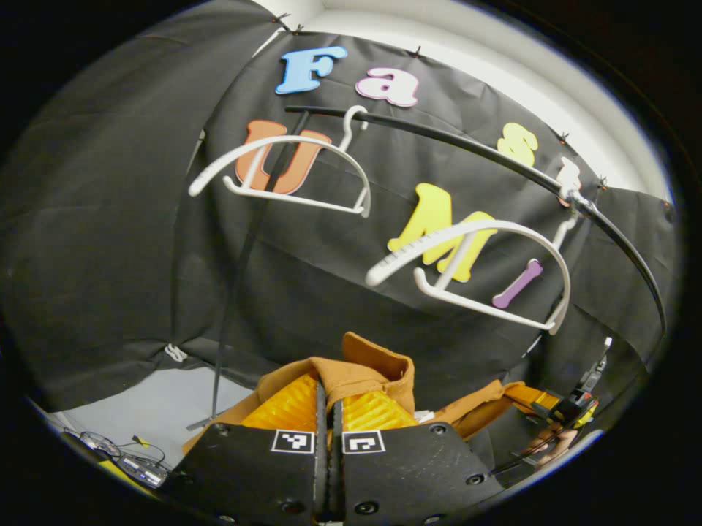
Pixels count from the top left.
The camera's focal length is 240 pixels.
Q1. Give me the depth of pixel (x=425, y=398).
A1. Approximately 86.5 cm

Q2. Not the pixel distance, the real one: how far is the black rail @ (x=472, y=149) from pixel (x=416, y=216)?
A2. Approximately 46.5 cm

Q3. Find the distance between pixel (x=416, y=216) and the camera.
A3. Approximately 66.5 cm

Q4. Of pixel (x=408, y=331) and the black rail @ (x=472, y=149), which has the smaller depth?
A4. The black rail @ (x=472, y=149)

Q5. How far away does pixel (x=292, y=305) sit from the point where this was shot?
A5. Approximately 75.1 cm

Q6. Where along the depth axis is pixel (x=491, y=245), counting from the camera?
A6. Approximately 65.4 cm

Q7. what depth is pixel (x=285, y=137) at
A7. Approximately 18.8 cm

